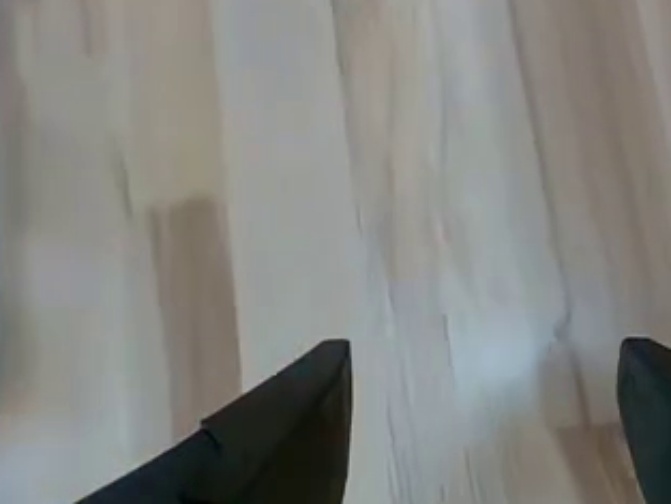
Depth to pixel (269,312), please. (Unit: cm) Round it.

roughly 21 cm

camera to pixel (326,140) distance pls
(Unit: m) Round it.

roughly 0.21 m

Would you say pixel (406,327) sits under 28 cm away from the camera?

yes

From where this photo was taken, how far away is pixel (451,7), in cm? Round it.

roughly 20 cm

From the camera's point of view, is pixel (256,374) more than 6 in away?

yes

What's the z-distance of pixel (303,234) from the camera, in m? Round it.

roughly 0.21 m

